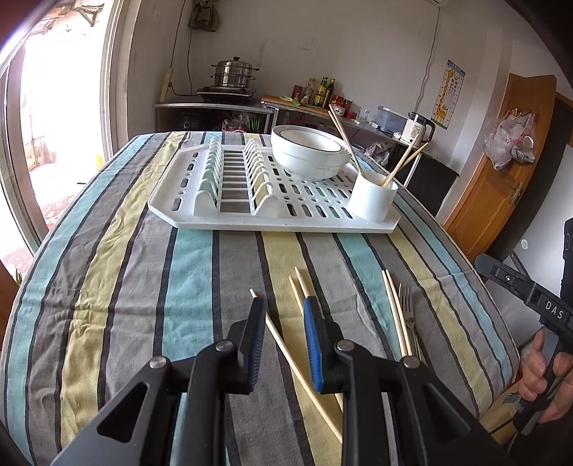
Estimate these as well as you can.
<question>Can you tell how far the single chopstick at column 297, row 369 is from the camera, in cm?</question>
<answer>The distance from the camera to the single chopstick at column 297, row 369 is 15.3 cm.</answer>
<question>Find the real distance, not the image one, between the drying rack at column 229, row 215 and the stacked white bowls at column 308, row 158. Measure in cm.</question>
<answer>The vector from the drying rack at column 229, row 215 to the stacked white bowls at column 308, row 158 has a length of 16.0 cm.</answer>
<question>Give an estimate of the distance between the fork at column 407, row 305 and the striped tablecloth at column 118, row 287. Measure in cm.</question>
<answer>distance from the fork at column 407, row 305 to the striped tablecloth at column 118, row 287 is roughly 31.5 cm</answer>
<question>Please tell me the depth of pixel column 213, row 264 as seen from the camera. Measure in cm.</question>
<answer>The z-distance from the camera to pixel column 213, row 264 is 21.7 cm.</answer>
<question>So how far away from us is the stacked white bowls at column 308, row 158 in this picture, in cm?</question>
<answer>The camera is separated from the stacked white bowls at column 308, row 158 by 32.8 cm.</answer>
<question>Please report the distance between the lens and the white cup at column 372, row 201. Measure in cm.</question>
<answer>From where the picture was taken, the white cup at column 372, row 201 is about 30.3 cm away.</answer>
